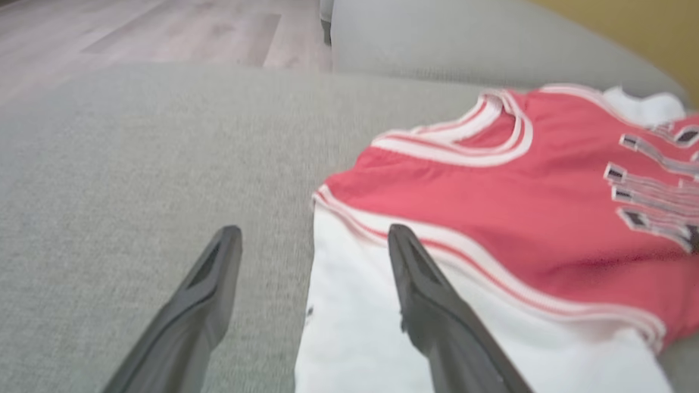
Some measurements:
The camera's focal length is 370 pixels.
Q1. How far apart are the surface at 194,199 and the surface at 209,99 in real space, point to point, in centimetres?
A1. About 13.7 cm

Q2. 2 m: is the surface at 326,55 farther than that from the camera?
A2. No

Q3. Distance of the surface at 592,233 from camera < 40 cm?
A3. Yes

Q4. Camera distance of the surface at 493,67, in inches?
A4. About 22.8 in

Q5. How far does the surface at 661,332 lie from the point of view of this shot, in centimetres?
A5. About 14.6 cm

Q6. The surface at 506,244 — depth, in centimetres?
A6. About 17.1 cm

